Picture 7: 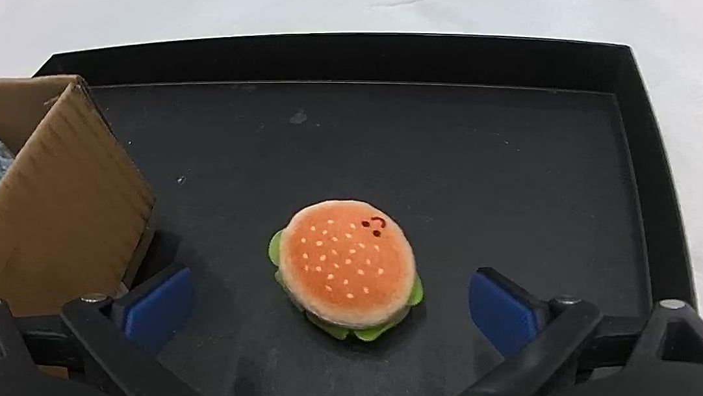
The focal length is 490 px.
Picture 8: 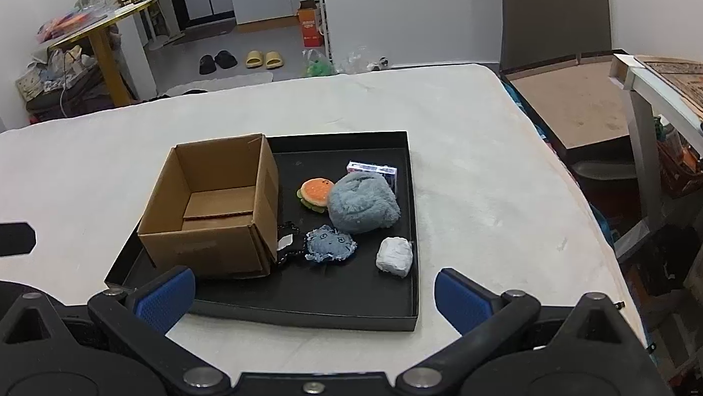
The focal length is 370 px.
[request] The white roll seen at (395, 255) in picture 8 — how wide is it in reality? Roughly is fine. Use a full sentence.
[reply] The white roll seen at (395, 255) in picture 8 is roughly 4 centimetres across.
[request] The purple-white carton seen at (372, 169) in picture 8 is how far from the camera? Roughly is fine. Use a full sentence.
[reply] The camera depth at the purple-white carton seen at (372, 169) in picture 8 is 52 centimetres.
